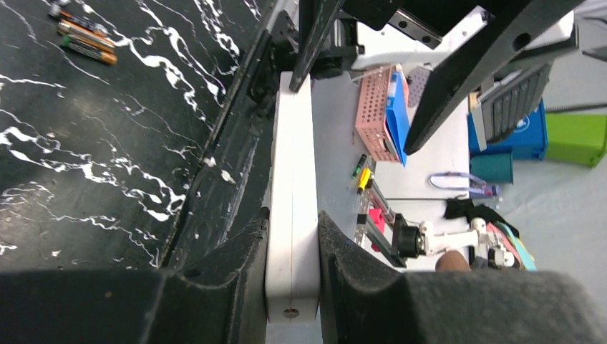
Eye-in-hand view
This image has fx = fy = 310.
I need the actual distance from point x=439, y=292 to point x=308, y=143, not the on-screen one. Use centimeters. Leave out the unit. 12.1
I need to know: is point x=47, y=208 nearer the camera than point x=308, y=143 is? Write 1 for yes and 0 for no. 0
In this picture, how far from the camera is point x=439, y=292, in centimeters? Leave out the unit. 3.2
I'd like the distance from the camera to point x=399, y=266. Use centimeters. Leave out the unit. 111.1
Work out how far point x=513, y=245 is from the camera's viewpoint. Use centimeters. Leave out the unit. 199.4
